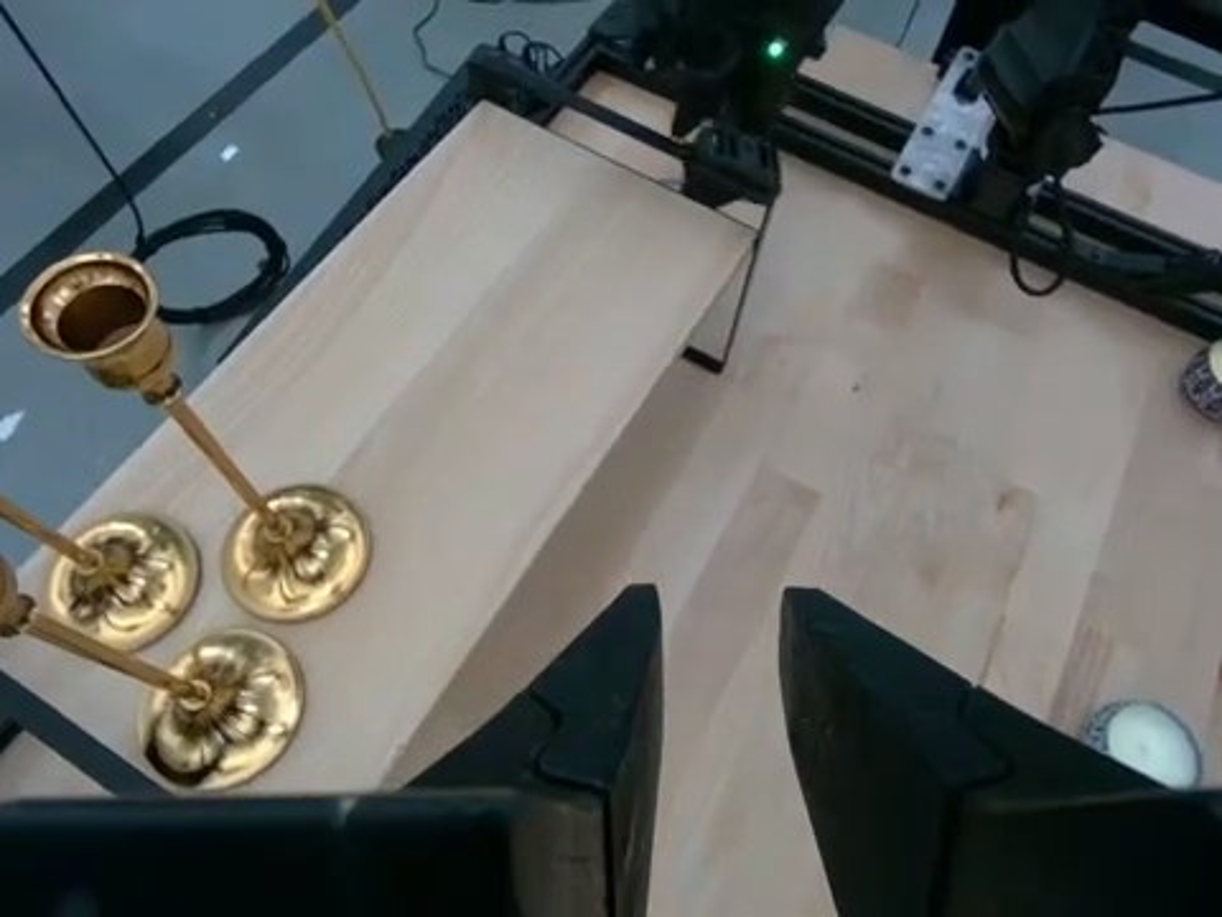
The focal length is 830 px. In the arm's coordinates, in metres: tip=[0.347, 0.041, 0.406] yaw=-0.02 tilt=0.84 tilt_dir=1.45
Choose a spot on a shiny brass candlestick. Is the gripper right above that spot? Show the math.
Shiny brass candlestick: pixel (301, 538)
Going straight down, the gripper lands at: (578, 836)
Gap right in the image ≈ -0.135 m
Gap up in the image ≈ 0.110 m
Image right, in the arm's axes = (cos(yaw), sin(yaw)) = (cos(-0.02), sin(-0.02)) = (1.000, -0.020)
Image up, in the arm's axes = (-sin(yaw), cos(yaw)) = (0.020, 1.000)
Move = gap right * image right + gap up * image up = -0.135 * (1.000, -0.020) + 0.110 * (0.020, 1.000) = (-0.133, 0.113) m
New position = tip + move = (0.347, 0.041) + (-0.133, 0.113) = (0.214, 0.154) m
Length of the move = sqrt((-0.133)^2 + 0.113^2) = 0.175 m
Lined up (within 0.02 m)? 0.175 >= 0.02, so no
